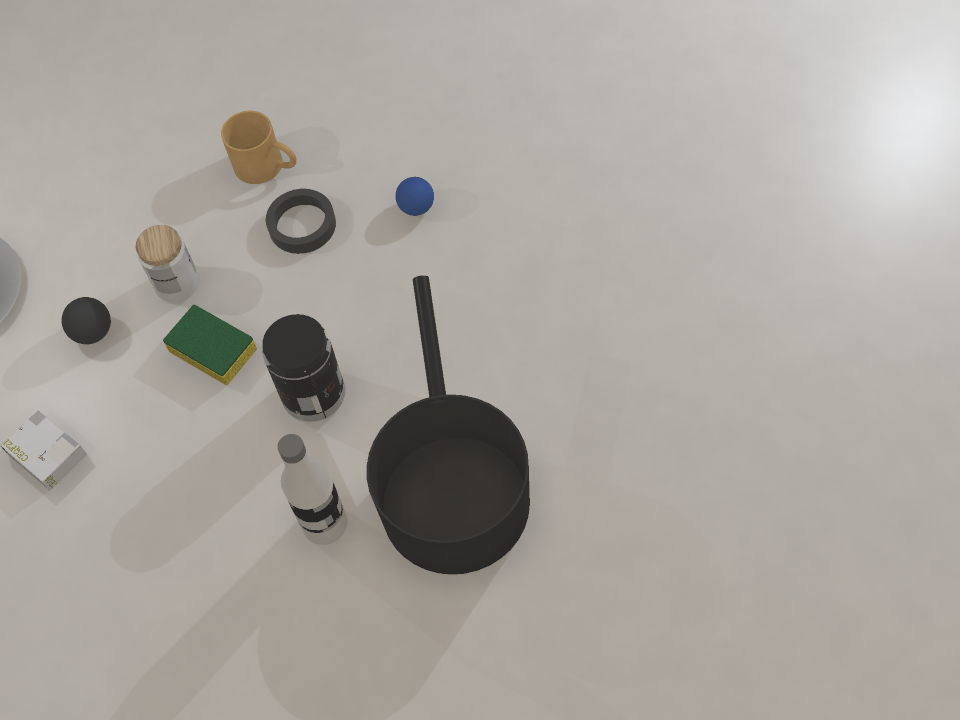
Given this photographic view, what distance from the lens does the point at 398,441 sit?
172.4 cm

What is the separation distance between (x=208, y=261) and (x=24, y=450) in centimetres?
37.8

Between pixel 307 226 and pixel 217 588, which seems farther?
pixel 307 226

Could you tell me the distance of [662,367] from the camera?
71.41 inches

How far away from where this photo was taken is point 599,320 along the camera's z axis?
6.094ft

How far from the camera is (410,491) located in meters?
1.75

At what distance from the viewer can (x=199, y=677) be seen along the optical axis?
164.6cm

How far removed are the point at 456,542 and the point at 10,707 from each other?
59.2cm

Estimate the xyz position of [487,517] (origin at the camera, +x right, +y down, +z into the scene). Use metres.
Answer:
(0.010, 0.203, 1.719)

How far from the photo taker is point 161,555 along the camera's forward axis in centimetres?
172.9

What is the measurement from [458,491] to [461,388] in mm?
155

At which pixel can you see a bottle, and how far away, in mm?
[311,492], 1594 mm

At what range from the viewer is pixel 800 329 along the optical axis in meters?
1.83

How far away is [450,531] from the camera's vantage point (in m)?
1.71

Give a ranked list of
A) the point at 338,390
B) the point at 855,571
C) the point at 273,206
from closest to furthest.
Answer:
the point at 855,571
the point at 338,390
the point at 273,206

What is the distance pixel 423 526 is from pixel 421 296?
29.7 centimetres

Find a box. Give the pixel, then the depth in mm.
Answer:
[43,450], 1785 mm

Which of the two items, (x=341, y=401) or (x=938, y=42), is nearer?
(x=341, y=401)

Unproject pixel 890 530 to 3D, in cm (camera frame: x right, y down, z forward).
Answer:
(51.5, 21.4, 167.7)
